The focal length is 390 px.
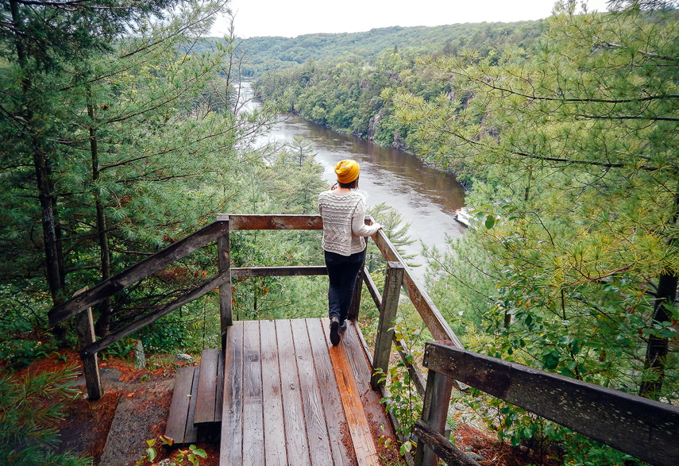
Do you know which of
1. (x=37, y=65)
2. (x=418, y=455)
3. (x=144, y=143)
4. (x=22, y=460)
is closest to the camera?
(x=22, y=460)

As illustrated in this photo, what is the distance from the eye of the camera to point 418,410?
2135 millimetres

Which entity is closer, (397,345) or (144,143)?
(397,345)

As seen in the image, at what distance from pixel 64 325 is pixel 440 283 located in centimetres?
1454

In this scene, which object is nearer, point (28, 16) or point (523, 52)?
point (28, 16)

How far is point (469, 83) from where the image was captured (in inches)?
173

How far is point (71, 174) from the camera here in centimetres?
326

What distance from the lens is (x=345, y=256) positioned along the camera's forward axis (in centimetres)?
297

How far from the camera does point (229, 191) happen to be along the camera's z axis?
618cm

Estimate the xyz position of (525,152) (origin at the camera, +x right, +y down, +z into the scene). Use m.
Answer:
(1.93, -0.84, 3.99)

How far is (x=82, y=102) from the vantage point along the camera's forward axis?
3359 millimetres

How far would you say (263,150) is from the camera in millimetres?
5566

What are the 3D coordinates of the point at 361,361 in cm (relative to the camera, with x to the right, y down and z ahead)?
(18, 103, 309)

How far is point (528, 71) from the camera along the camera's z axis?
4.09 meters

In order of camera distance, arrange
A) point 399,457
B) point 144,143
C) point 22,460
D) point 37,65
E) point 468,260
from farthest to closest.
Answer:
point 468,260, point 144,143, point 37,65, point 399,457, point 22,460

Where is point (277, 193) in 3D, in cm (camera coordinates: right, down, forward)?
(-430, -276, 2673)

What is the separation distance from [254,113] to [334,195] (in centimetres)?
261

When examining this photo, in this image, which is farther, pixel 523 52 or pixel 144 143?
pixel 523 52

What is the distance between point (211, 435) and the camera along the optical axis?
2658mm

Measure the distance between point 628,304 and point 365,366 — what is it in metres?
1.83

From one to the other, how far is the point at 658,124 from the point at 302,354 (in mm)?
3728

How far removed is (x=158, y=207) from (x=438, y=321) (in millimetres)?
3366

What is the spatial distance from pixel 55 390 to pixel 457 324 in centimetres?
1131
